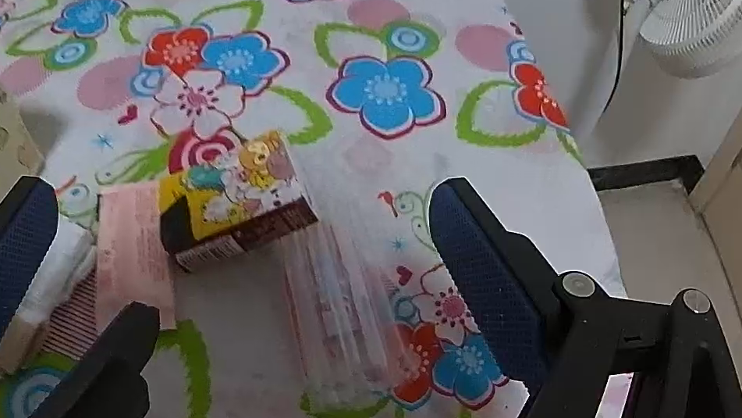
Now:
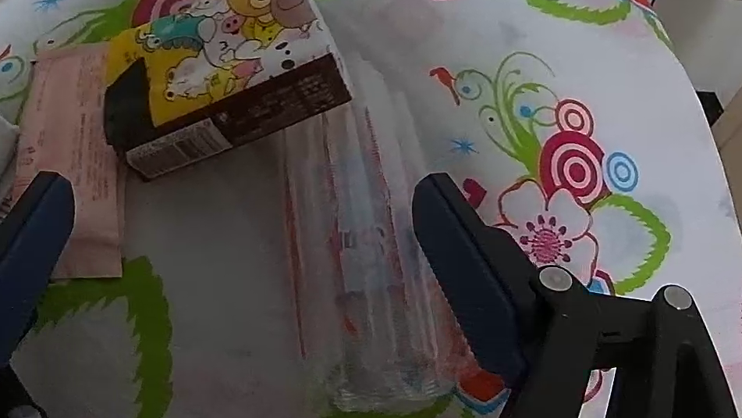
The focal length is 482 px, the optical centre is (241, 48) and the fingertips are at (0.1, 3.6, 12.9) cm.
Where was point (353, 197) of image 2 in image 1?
[327, 280]
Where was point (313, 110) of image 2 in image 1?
[295, 228]
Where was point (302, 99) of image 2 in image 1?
[286, 223]
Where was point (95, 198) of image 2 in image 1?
[155, 280]
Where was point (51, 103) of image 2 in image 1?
[118, 221]
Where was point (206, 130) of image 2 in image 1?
[227, 241]
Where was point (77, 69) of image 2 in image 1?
[134, 198]
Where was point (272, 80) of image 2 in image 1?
[268, 213]
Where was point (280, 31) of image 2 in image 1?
[273, 181]
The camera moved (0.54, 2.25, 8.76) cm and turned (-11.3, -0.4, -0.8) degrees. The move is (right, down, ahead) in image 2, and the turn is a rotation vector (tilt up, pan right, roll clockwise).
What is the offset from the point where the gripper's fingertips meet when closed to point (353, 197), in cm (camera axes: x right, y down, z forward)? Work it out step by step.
Same point in image 1: (327, 280)
Lens distortion: too large to triangulate
Estimated depth ≈ 14.1 cm
Right of the camera ≈ 3.5 cm
Down from the camera ≈ 4.6 cm
From the fingertips = (right, down, depth) - fingertips = (3.5, 4.6, 14.1) - (0.1, 3.6, 12.9) = (3.4, 1.0, 1.2) cm
Would the fingertips close on that exact spot? maybe
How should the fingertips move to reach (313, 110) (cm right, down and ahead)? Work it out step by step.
Same point in image 1: (295, 228)
Lens distortion: too large to triangulate
Estimated depth ≈ 13.5 cm
Right of the camera = (x - centre x) · depth / focal length = (313 - 241) · 13.5 / 482 = 2.0 cm
Down from the camera = (y - centre y) · depth / focal length = (110 - 48) · 13.5 / 482 = 1.7 cm
From the fingertips = (right, down, depth) - fingertips = (2.0, 1.7, 13.5) - (0.1, 3.6, 12.9) = (1.9, -1.9, 0.6) cm
Would the fingertips close on that exact spot? maybe
